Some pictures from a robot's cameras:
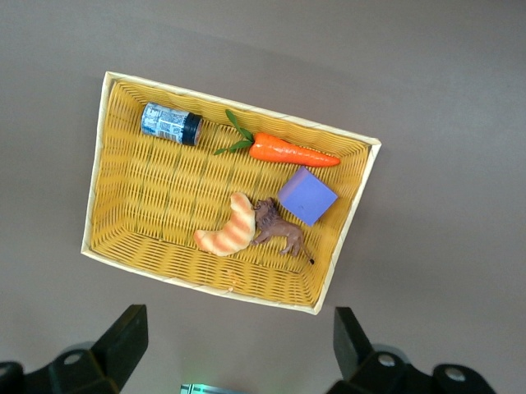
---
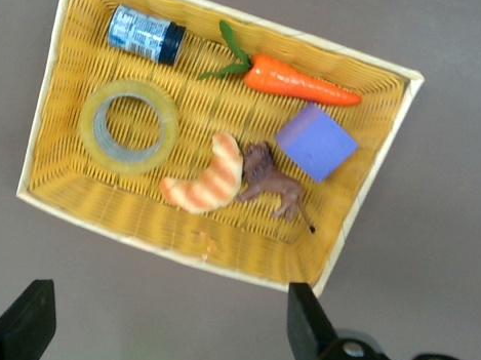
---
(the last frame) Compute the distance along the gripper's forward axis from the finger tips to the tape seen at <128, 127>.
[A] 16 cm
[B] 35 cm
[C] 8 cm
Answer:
B
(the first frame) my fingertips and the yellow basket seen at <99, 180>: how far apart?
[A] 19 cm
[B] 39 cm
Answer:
B
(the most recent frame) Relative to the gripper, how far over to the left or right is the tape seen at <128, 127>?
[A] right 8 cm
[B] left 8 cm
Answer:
B
